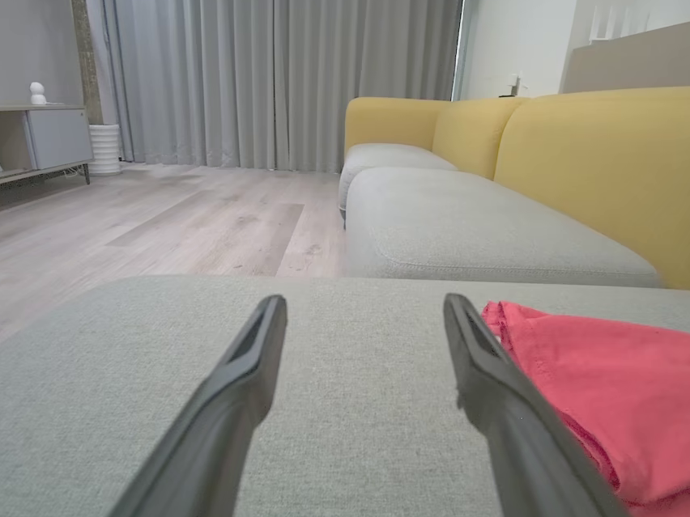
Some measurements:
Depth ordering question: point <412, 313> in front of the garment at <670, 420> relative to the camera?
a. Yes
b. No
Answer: b. No
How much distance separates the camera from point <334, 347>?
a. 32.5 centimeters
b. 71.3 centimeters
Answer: a. 32.5 centimeters
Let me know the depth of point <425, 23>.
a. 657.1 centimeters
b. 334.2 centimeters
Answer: b. 334.2 centimeters
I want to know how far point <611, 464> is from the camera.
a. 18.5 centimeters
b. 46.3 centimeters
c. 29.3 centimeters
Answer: a. 18.5 centimeters
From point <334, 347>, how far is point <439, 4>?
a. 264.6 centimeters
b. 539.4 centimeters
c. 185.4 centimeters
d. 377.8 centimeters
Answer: d. 377.8 centimeters
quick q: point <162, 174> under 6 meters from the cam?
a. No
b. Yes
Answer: b. Yes
